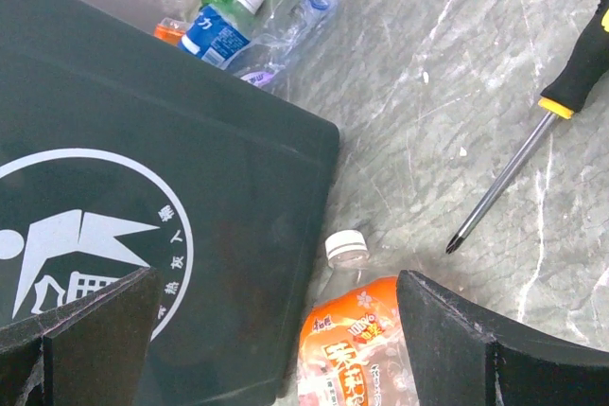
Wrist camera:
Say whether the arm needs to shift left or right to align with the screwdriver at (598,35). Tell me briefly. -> To center on the screwdriver at (598,35), the arm must translate right.
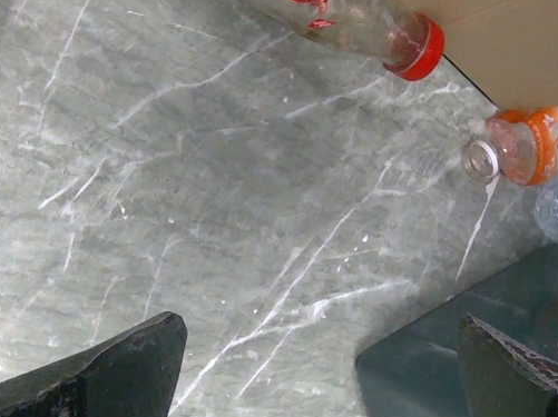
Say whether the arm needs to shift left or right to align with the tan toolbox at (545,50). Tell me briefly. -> To center on the tan toolbox at (545,50), the arm must translate right.
